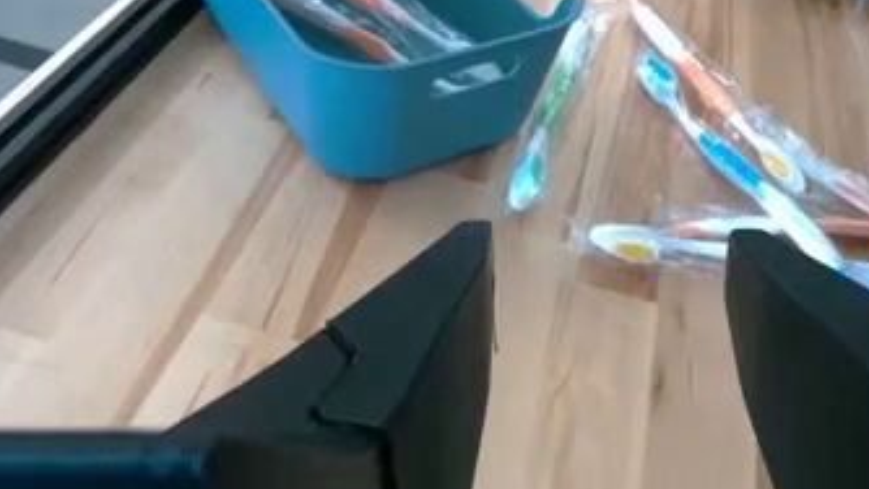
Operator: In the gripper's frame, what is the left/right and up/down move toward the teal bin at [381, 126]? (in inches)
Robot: left by 3.1, down by 2.7
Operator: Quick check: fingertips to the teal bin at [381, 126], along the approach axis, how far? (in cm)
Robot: 24.8
